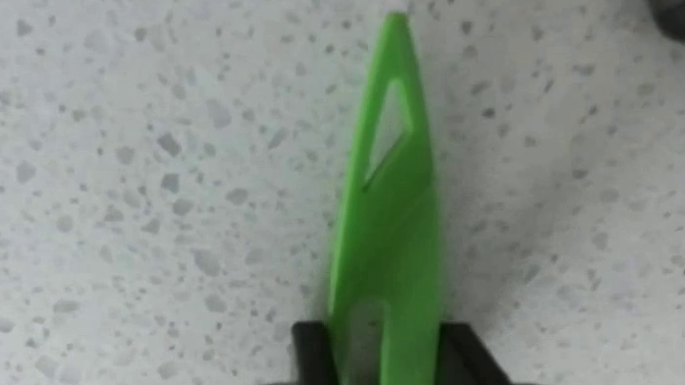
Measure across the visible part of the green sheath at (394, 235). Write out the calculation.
True size ≈ 2.4 cm
Opposite edges: (335, 231), (442, 239)
Size in pixels = sqrt((442 - 335)^2 + (239 - 231)^2) = 107 px
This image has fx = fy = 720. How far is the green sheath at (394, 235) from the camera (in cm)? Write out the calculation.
Depth = focal length * true size / size in pixels = 720 * 2.4 / 107 = 16.1 cm
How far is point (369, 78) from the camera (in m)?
0.145
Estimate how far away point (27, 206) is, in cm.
15.6
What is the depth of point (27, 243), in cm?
15.9
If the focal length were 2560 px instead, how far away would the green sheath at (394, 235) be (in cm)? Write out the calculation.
Depth = focal length * true size / size in pixels = 2560 * 2.4 / 107 = 57.4 cm
